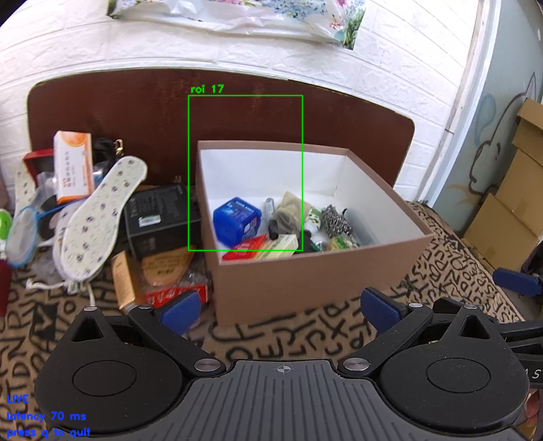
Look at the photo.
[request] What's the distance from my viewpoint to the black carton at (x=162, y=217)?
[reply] approximately 31.1 centimeters
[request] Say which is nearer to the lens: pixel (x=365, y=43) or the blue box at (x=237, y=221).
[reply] the blue box at (x=237, y=221)
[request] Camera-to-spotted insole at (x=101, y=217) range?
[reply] approximately 28.3 centimeters
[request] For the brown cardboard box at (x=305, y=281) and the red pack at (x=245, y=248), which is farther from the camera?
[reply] the red pack
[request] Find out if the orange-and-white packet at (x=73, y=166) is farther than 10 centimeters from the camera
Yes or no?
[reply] yes
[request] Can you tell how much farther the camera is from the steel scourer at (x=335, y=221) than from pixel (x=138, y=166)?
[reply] approximately 7.9 centimeters
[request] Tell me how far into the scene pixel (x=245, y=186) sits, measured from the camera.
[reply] approximately 47.1 centimeters
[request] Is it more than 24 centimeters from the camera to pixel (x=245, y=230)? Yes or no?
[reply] yes
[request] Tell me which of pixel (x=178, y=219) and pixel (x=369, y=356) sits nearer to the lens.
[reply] pixel (x=369, y=356)
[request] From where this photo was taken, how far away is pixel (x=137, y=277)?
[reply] approximately 27.9 centimeters
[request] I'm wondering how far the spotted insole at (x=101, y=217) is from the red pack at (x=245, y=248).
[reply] approximately 21.1 centimeters
